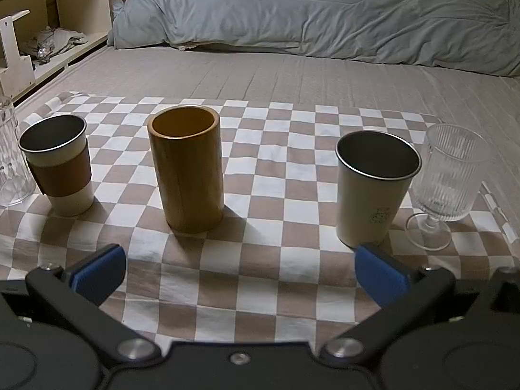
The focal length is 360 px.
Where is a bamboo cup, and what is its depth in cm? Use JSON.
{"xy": [187, 168], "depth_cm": 33.5}
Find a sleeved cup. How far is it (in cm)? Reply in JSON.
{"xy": [59, 164], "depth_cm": 34.5}
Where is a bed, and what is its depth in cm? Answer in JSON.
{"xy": [331, 80], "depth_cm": 95.1}
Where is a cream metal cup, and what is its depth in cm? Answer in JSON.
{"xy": [374, 192], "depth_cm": 29.8}
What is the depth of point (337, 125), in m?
0.569
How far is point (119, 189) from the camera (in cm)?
43.9
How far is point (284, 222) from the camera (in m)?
0.391
